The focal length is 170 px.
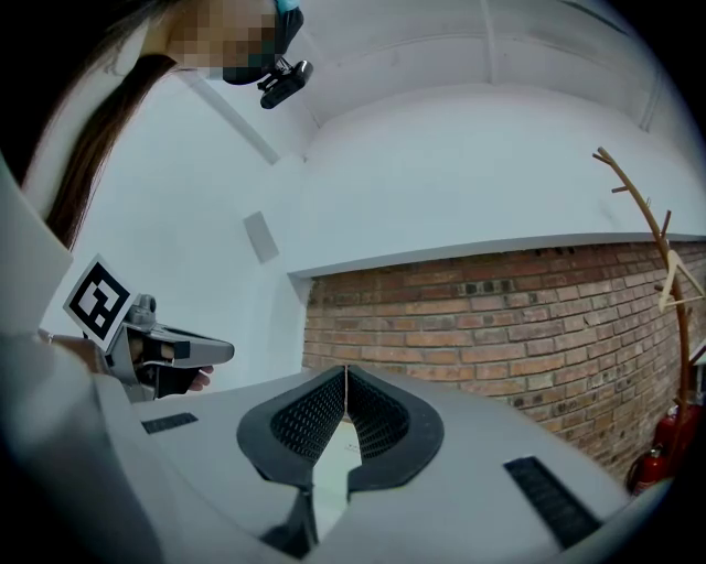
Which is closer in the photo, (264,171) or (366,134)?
(264,171)

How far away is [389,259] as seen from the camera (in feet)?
1.918

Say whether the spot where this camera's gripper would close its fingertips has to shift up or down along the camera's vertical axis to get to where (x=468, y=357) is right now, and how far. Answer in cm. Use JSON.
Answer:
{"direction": "down", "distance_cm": 20.1}

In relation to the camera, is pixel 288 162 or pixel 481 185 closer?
pixel 481 185

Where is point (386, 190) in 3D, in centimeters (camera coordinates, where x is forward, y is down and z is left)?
(64.7, -38.8, -14.5)

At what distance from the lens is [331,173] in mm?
860

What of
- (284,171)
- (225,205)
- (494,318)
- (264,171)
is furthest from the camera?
(284,171)

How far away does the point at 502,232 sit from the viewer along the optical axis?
404mm

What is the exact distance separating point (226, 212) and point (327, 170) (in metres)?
0.618

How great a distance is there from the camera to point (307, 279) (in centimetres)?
84.5

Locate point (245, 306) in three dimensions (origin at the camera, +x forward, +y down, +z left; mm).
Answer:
(651, 110, 465)

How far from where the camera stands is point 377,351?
1.970ft

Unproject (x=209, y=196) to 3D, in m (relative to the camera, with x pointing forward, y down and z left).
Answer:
(0.538, -0.365, 0.615)

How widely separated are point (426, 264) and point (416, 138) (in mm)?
706

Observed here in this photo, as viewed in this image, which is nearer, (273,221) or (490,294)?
(490,294)

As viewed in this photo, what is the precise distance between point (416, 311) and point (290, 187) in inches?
37.86

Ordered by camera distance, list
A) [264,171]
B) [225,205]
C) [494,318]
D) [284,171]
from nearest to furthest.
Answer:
[494,318] < [225,205] < [264,171] < [284,171]

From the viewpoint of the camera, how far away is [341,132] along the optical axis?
3.431ft

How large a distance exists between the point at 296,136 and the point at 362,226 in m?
1.047

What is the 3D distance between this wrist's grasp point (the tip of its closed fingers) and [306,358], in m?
0.708

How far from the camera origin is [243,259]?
0.674 metres

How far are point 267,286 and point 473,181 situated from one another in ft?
3.091

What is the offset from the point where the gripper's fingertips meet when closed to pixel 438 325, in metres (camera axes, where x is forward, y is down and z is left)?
(0.436, 0.103, -0.312)

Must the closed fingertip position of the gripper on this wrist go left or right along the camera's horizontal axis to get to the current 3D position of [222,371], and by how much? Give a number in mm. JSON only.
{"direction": "left", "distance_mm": 459}

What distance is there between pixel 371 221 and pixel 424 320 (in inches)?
16.51

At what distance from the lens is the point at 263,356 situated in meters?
0.575

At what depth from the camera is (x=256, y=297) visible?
68.5 centimetres
